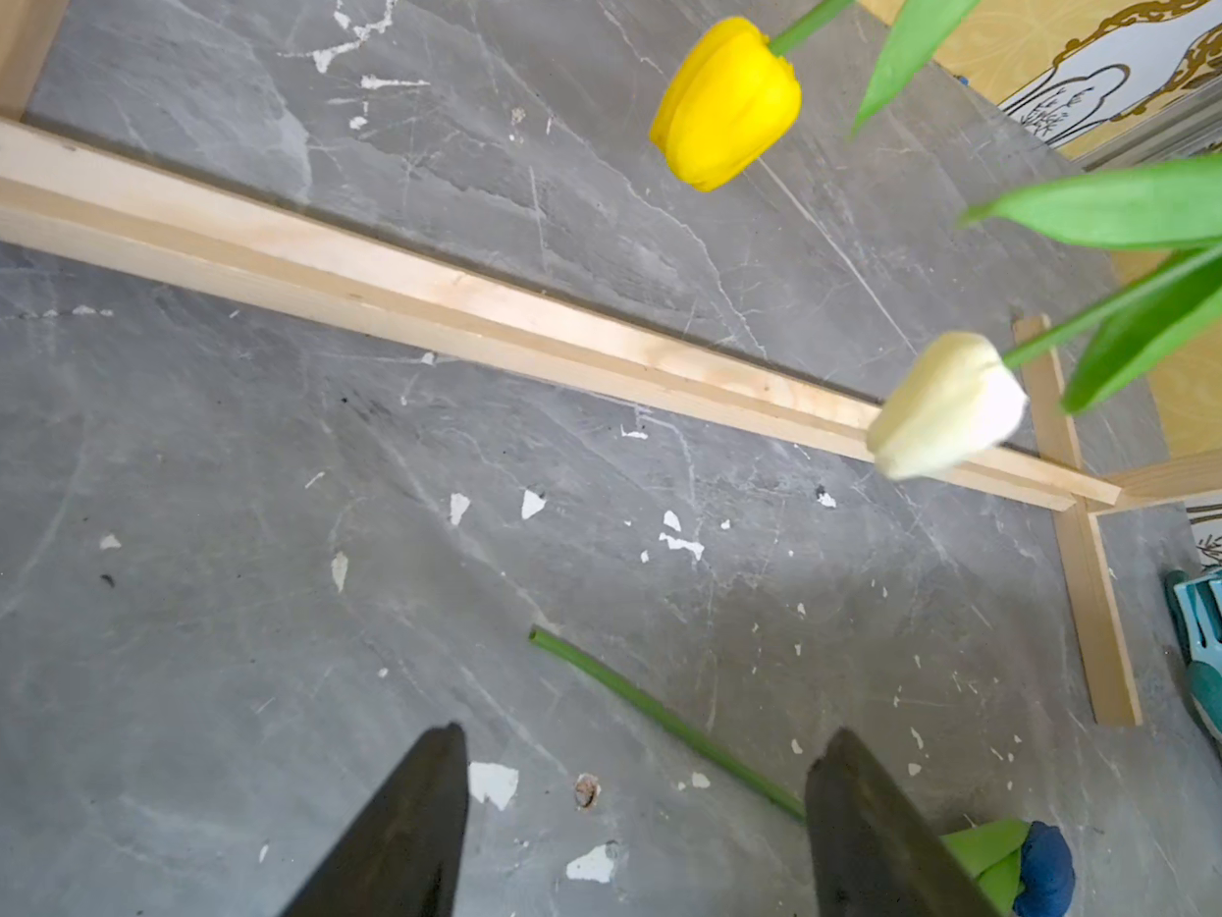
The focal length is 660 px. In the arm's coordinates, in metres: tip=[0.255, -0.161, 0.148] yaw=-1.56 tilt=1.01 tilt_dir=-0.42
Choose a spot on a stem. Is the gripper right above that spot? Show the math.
Stem: pixel (541, 637)
Spot straight below the gripper: (377, 727)
Gap right in the picture ≈ 0.052 m
Gap up in the picture ≈ 0.026 m
Picture right, in the arm's axes = (cos(yaw), sin(yaw)) = (cos(-1.56), sin(-1.56)) = (0.011, -1.000)
Picture up, in the arm's axes = (-sin(yaw), cos(yaw)) = (1.000, 0.011)
Move = gap right × picture right + gap up × picture up = 0.052 × (0.011, -1.000) + 0.026 × (1.000, 0.011) = (0.027, -0.052) m
Goal = tip + move = (0.255, -0.161) + (0.027, -0.052) = (0.282, -0.213) m
Distance to move = √(0.027² + (-0.052)²) = 0.059 m
Lined up (within 0.02 m)? 0.059 ≥ 0.02, so no
